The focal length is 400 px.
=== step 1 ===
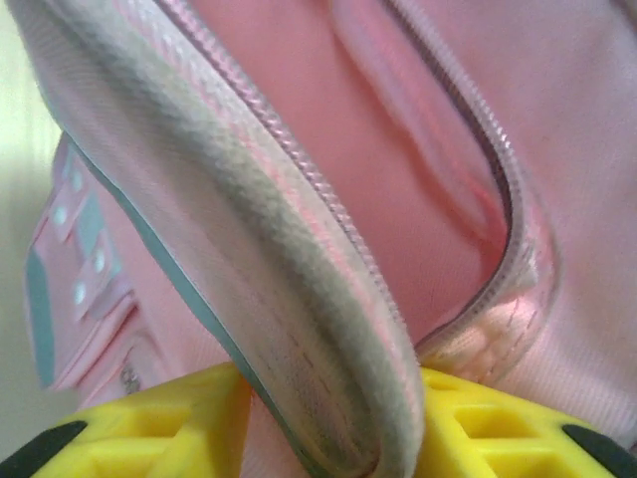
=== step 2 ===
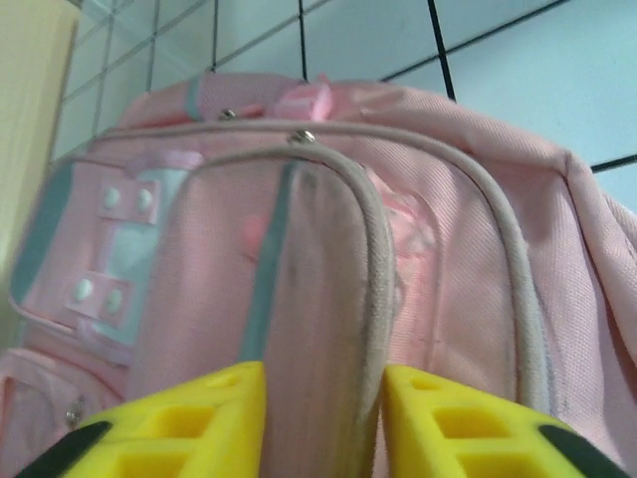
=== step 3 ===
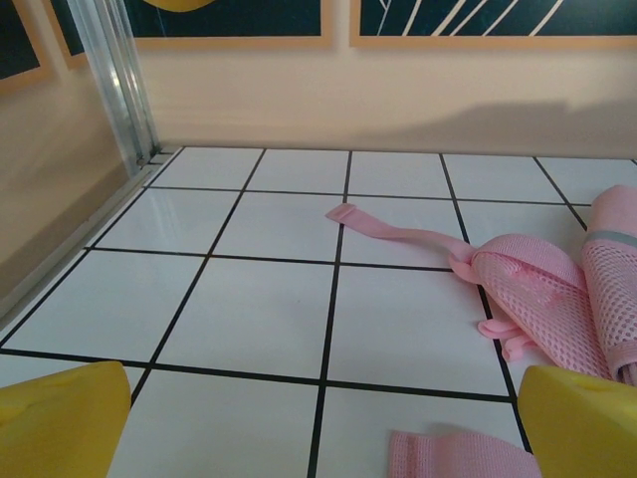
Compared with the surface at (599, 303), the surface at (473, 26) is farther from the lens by 0.20 m.
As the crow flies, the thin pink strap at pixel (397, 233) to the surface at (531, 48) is 0.27 m.
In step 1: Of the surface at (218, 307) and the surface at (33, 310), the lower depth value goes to the surface at (218, 307).
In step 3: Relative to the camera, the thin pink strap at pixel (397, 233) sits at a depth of 0.32 m.
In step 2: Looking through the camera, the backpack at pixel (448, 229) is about 0.17 m away.
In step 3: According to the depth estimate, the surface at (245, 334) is 0.24 m from the camera.
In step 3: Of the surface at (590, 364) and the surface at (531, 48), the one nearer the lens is the surface at (590, 364).
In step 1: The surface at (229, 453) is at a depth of 0.07 m.
